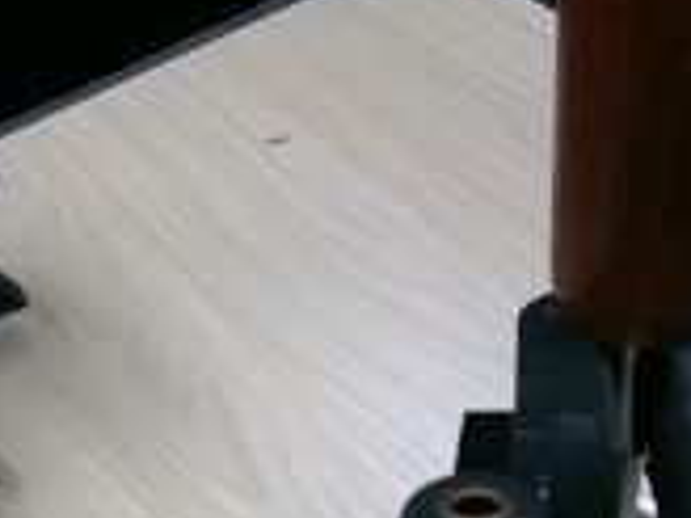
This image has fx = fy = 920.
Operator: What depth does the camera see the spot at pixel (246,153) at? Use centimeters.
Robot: I'd say 54.8 centimeters.
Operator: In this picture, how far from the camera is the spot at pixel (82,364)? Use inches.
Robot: 18.3 inches.
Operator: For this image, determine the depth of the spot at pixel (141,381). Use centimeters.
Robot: Depth: 45.2 centimeters.
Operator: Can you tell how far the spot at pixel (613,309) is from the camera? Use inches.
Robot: I'd estimate 3.4 inches.
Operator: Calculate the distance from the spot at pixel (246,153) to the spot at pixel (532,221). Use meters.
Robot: About 0.170 meters, straight-line.
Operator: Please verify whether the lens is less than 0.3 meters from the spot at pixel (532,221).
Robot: Nope.
